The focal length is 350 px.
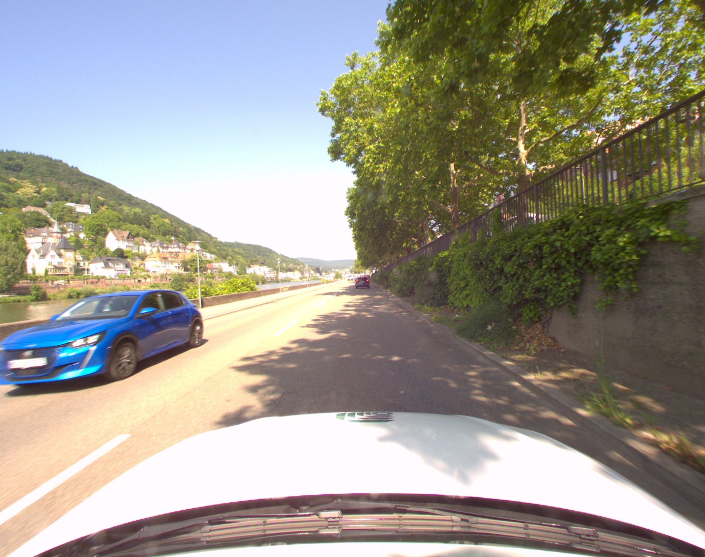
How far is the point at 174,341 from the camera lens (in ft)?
27.5

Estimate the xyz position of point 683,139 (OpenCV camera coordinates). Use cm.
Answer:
(369, -153, 388)

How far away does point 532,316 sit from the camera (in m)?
6.27

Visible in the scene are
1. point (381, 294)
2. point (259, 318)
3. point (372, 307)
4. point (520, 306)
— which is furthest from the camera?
point (381, 294)

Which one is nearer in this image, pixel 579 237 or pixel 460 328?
pixel 579 237

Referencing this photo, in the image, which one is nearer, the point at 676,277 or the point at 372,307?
the point at 676,277

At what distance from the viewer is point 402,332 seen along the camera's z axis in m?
8.73

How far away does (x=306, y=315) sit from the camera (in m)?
12.8

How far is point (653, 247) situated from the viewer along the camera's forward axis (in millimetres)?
4106

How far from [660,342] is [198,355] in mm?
7243

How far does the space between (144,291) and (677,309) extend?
8.94m

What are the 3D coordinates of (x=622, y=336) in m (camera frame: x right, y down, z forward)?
(3.59, 0.77, 4.65)

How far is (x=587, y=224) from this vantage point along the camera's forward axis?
194 inches

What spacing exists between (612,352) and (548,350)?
34.0 inches

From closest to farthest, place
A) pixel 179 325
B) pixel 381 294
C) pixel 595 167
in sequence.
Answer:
pixel 595 167 → pixel 179 325 → pixel 381 294

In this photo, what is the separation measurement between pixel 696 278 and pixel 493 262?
149 inches

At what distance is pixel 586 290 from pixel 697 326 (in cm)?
184

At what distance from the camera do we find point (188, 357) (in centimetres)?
675

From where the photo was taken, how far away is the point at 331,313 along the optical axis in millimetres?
13060

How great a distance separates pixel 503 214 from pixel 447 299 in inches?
211

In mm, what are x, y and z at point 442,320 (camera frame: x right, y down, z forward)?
(2504, 1161, 9867)

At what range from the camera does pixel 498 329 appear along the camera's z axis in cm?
692

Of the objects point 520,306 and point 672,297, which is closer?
point 672,297
